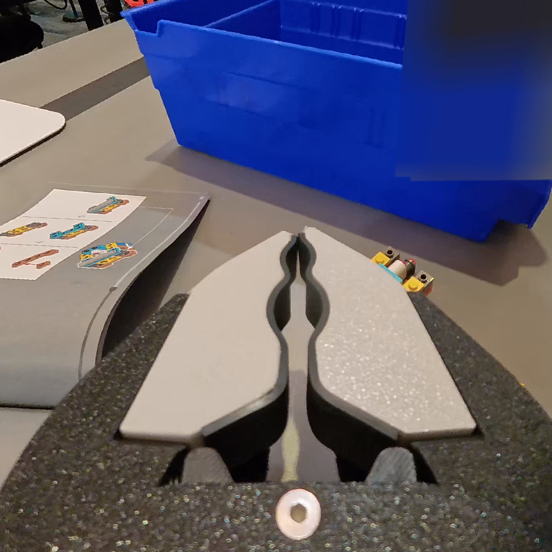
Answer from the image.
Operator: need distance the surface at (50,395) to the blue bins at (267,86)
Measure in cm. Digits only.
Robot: 20.6
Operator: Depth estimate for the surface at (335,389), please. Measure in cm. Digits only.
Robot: 7.1
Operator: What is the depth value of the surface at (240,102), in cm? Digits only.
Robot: 25.9
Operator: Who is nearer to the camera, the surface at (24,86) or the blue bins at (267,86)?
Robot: blue bins at (267,86)
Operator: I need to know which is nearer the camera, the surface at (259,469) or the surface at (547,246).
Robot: surface at (259,469)
